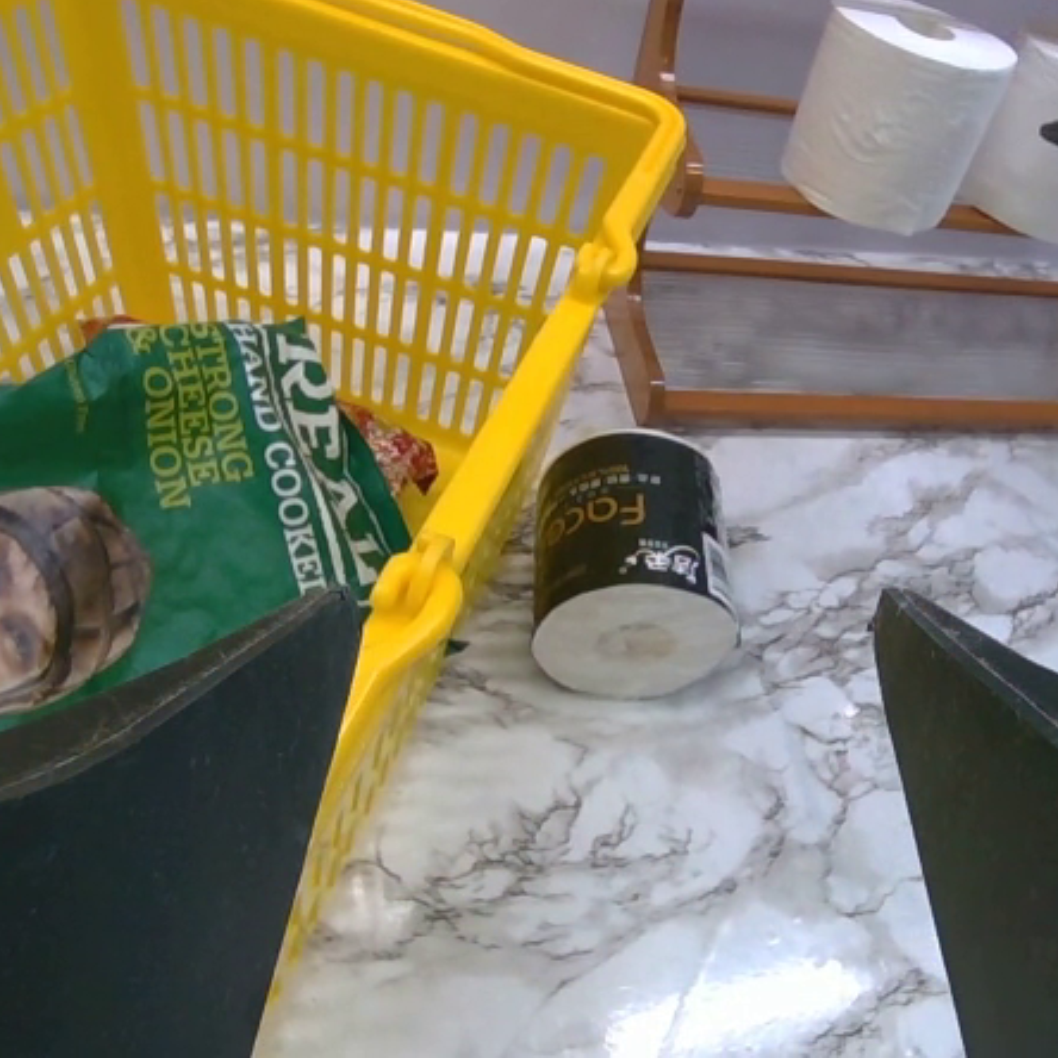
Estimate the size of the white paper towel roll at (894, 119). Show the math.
Actual size ~ 13.1 cm
Edges: (860, 222), (931, 9)
Apparent size = sqrt((931 - 860)**2 + (222 - 9)**2) = 225 px
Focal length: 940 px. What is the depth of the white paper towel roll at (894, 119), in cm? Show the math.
Distance from the camera = focal length * actual size / apparent size = 940 * 13.1 / 225 = 54.7 cm
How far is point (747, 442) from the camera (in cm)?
64.9
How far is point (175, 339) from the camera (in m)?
0.365
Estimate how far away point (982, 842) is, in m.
0.103
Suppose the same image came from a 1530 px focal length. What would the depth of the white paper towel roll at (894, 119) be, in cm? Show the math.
Distance from the camera = focal length * actual size / apparent size = 1530 * 13.1 / 225 = 89.1 cm
